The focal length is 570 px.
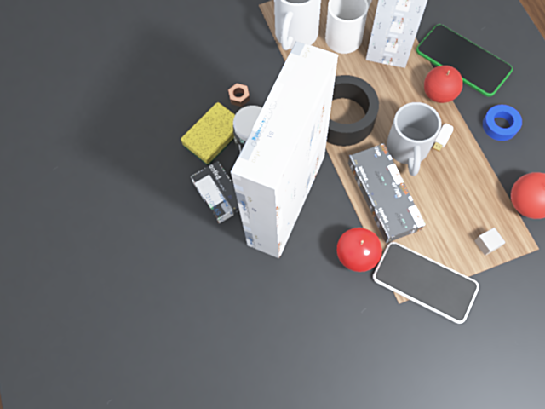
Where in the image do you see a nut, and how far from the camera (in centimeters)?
(237,90), 98.8 centimeters

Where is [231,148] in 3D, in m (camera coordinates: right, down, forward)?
(-0.069, -0.093, 0.957)

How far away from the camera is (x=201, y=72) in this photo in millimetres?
1012

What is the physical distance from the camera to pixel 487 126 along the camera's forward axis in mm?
942

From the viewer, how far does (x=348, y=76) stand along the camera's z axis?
0.94 metres

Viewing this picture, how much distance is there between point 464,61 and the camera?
3.258ft

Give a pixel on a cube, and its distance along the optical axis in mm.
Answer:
(489, 241), 859 mm

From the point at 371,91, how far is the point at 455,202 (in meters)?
0.22

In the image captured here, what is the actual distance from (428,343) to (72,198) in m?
0.60

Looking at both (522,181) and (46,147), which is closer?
(522,181)

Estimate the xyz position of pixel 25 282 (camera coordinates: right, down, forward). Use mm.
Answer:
(-385, 122, 883)

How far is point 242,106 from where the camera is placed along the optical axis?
98.5 cm

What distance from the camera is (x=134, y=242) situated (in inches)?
35.52

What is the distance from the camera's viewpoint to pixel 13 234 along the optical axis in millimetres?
912

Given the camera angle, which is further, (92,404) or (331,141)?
(331,141)

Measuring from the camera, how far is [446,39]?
3.314 ft

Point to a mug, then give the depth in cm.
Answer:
(415,129), 95.4 cm

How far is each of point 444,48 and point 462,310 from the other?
0.45 meters

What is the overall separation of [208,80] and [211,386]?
515 millimetres

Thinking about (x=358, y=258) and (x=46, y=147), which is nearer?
(x=358, y=258)
